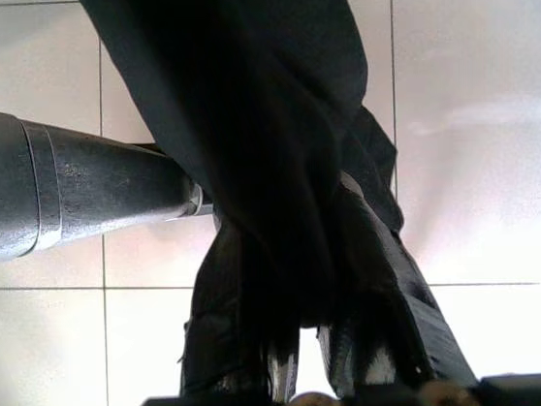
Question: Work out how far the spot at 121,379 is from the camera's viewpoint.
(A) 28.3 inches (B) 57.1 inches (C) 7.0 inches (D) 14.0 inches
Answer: A

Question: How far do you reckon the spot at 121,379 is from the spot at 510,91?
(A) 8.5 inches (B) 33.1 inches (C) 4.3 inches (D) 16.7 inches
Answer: B

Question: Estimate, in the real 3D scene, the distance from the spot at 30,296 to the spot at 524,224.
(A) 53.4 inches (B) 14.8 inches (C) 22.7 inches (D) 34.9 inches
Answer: D

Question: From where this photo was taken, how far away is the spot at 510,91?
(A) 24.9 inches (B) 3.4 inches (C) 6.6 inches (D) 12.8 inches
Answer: A

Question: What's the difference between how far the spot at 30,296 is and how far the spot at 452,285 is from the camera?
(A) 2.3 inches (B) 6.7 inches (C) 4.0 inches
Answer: C

